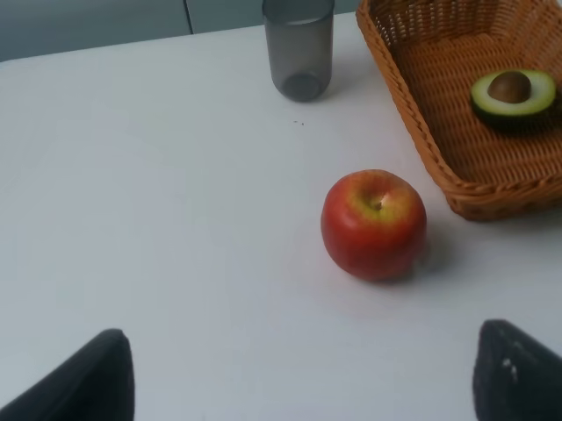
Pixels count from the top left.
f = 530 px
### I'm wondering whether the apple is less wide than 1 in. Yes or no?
no

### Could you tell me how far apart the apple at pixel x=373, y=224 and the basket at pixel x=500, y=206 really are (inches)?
4.3 in

